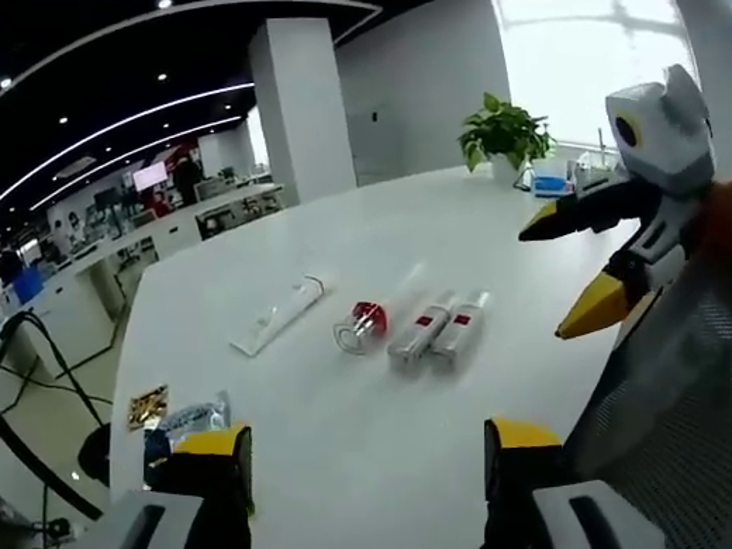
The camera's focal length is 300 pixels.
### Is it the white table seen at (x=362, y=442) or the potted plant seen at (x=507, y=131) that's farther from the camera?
the potted plant

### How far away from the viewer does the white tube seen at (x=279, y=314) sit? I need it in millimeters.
approximately 401 millimeters

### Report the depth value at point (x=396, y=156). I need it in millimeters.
approximately 3231 millimeters

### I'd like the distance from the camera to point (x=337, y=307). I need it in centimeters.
approximately 41.8 centimeters

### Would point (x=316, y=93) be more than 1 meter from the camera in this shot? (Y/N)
Y

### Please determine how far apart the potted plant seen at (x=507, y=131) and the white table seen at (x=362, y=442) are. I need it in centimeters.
approximately 112.9 centimeters

